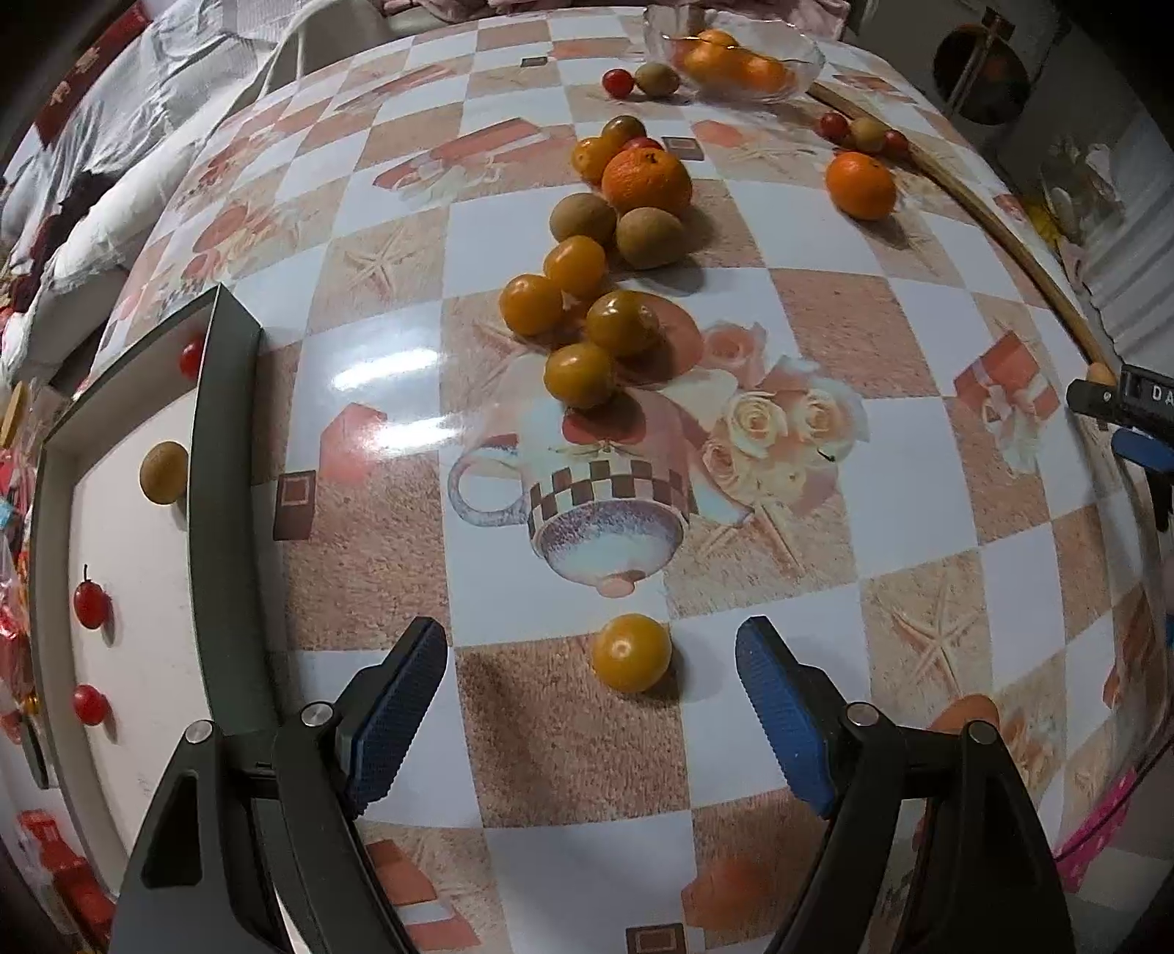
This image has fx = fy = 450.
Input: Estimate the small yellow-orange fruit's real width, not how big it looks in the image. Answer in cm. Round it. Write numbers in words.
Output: Two centimetres.
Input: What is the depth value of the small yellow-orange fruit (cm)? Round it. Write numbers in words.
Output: Eleven centimetres.
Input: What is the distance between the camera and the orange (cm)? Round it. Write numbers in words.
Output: Fourteen centimetres.
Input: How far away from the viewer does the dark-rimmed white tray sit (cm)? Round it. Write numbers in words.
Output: Twelve centimetres.
